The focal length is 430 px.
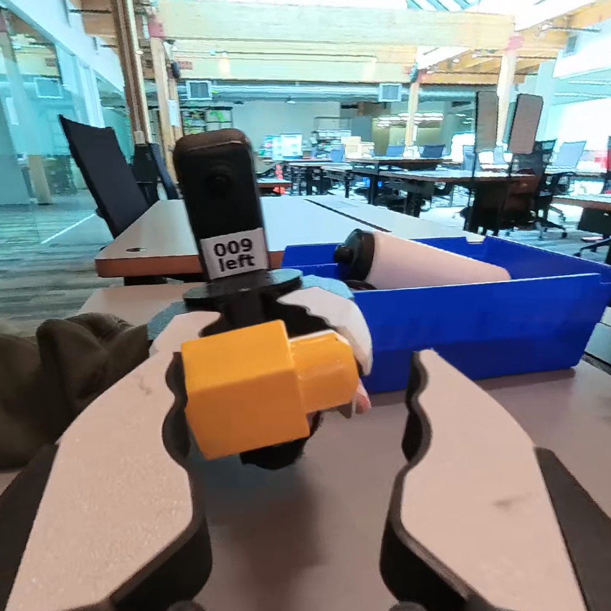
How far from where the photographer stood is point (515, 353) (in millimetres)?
419

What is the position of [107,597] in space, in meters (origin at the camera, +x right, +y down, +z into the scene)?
(-0.028, 0.042, 0.055)

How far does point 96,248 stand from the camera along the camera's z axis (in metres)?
4.810

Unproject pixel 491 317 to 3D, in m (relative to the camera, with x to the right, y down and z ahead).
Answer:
(0.165, 0.015, 0.392)

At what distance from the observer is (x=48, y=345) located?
289 mm

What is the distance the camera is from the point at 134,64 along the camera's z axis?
482.5 cm

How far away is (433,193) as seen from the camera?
3.597 metres

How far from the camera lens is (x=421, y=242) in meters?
0.576

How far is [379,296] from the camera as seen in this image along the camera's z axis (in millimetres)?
350

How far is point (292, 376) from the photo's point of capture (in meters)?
0.130

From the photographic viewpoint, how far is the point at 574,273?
0.470 meters

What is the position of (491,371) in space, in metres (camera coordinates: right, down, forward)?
(0.182, 0.068, 0.422)
